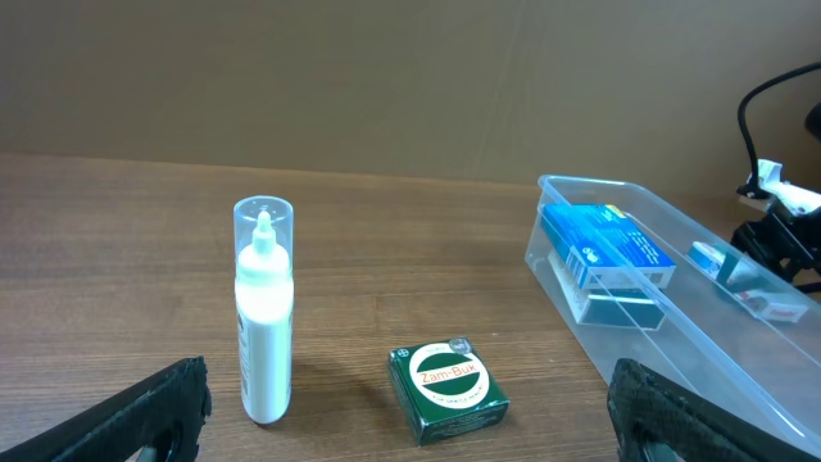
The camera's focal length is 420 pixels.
(1) To move the white calamine lotion bottle at pixel 263,212 off the picture by the shortest route, should it be slid left or right?
Solution: left
(2) Is less or more of the white calamine lotion bottle at pixel 263,212 found on the photo's right half than on its left half?
Solution: less
